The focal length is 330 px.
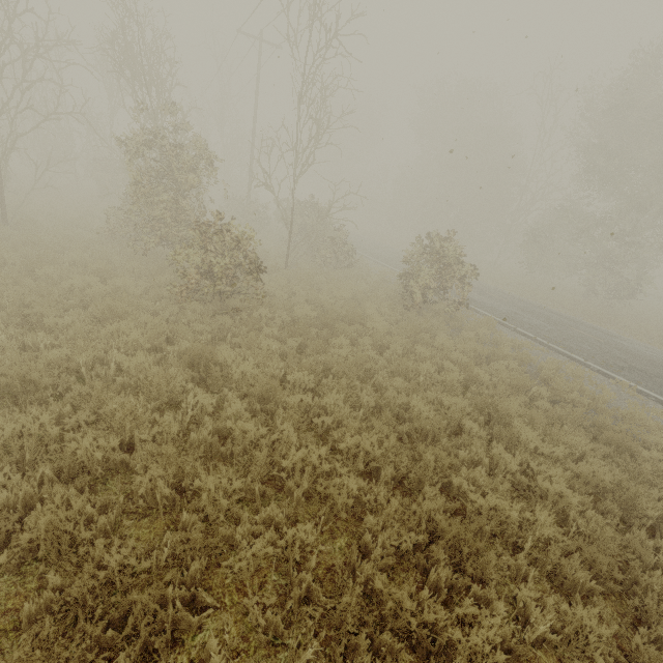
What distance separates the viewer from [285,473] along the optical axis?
14.7 ft

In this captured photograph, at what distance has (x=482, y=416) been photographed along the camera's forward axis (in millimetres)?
6816

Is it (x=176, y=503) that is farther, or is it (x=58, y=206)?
(x=58, y=206)

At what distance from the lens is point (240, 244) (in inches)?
344

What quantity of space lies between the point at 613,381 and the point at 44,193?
30.3 metres

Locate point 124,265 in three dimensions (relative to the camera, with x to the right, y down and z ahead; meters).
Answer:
(-7.16, -2.28, 11.48)

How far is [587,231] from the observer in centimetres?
2011

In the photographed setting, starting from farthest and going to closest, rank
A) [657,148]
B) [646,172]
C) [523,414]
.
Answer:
[646,172], [657,148], [523,414]

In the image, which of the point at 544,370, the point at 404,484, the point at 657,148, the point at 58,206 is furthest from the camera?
the point at 657,148

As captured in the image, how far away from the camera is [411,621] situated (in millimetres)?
2988

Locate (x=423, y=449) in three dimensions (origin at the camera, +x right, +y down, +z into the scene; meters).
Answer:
(1.43, 1.84, 5.18)

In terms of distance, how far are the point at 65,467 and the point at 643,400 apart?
1359 cm

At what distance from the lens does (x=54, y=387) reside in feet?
17.6

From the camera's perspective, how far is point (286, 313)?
34.0ft

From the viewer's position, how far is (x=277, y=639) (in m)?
3.12

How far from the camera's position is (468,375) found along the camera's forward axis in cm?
867

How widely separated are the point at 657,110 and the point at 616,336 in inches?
587

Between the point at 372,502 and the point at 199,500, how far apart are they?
2235mm

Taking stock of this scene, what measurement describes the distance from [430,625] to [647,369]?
44.1 feet

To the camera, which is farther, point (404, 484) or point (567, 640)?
point (404, 484)

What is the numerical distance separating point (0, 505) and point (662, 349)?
23474 mm

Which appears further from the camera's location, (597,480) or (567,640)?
(597,480)

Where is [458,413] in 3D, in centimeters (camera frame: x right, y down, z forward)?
(250, 162, 654)
